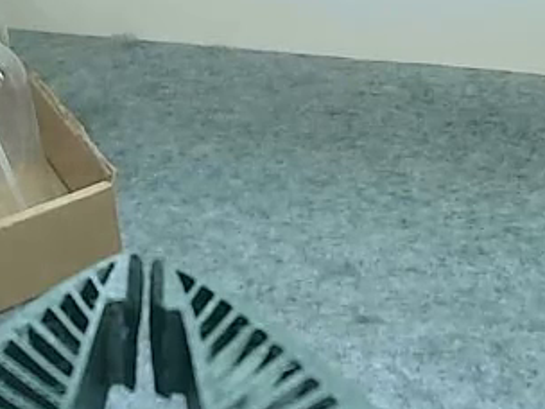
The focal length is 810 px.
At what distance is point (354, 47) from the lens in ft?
1.54

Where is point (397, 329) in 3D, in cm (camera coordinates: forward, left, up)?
(30.0, -4.4, -4.4)

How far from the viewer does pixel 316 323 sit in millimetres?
302

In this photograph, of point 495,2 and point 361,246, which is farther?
point 495,2

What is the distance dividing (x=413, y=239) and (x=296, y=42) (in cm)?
18.4

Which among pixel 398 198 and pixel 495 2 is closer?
pixel 398 198

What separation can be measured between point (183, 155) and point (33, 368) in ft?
0.97

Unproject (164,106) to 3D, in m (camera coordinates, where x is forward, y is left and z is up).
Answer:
(0.438, 0.059, 0.053)

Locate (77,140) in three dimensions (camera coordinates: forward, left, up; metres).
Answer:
(0.338, 0.083, 0.027)

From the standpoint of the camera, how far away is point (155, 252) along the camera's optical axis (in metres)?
0.34

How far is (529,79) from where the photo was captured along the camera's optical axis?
442 millimetres

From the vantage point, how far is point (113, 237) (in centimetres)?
32.0

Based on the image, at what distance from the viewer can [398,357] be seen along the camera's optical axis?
0.29m

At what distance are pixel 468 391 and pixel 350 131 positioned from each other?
165 mm

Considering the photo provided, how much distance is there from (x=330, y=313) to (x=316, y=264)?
27mm

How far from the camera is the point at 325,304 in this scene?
1.018ft

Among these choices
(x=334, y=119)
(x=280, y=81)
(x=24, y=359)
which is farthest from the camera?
(x=280, y=81)

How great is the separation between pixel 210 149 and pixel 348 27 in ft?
0.41

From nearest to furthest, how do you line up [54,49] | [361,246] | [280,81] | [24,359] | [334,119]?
[24,359] < [361,246] < [334,119] < [280,81] < [54,49]

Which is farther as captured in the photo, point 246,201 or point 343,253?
point 246,201

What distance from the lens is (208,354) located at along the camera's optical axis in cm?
10.8

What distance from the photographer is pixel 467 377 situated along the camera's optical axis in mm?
281

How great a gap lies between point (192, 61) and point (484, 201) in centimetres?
20.3
